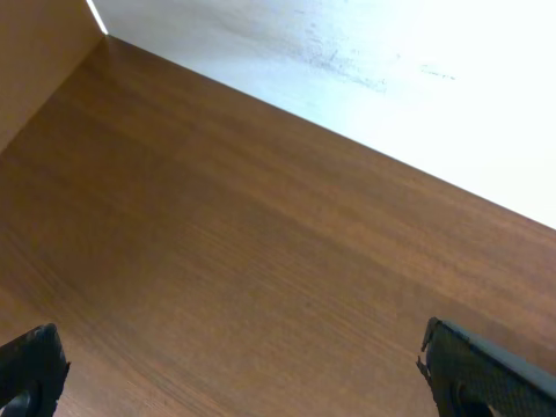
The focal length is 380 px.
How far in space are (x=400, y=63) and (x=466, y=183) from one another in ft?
0.68

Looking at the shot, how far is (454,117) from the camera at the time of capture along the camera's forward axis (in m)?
0.43

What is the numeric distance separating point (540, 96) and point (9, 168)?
0.68 metres

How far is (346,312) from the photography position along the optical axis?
47.4cm

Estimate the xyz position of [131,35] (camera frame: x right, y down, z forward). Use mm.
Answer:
(-248, -292, 615)

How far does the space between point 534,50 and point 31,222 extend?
619mm

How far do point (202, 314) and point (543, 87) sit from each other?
1.410ft

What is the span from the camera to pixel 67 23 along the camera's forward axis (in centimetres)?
56.9

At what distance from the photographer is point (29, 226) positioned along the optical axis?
1.688 feet

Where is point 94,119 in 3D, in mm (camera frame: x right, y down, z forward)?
(-295, -142, 581)

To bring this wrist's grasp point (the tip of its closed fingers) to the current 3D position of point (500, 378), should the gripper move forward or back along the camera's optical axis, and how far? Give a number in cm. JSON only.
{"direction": "back", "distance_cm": 2.3}

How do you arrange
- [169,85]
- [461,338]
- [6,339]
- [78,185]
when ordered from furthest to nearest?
[169,85] → [78,185] → [6,339] → [461,338]

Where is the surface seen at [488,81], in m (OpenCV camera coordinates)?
(0.200, -0.121, 0.373)

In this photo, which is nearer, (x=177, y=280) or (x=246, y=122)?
(x=177, y=280)

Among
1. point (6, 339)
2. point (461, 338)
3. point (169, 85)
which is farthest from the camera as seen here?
point (169, 85)

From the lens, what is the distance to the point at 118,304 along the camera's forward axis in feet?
1.56

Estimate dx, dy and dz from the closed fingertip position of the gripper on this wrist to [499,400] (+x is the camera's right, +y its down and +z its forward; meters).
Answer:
(0.049, 0.002, -0.022)

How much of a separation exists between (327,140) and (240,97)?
0.15m

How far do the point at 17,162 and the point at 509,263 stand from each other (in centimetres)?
71.4

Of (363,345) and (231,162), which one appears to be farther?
(231,162)

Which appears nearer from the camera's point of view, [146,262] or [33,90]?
[146,262]

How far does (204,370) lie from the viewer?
1.466ft

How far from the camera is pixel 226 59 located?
0.55 metres

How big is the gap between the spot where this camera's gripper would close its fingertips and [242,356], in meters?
0.39

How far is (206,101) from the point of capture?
1.944ft

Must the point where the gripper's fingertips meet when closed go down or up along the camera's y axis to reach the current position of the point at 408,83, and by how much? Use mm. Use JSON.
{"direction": "up", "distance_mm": 171}

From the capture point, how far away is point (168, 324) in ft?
1.53
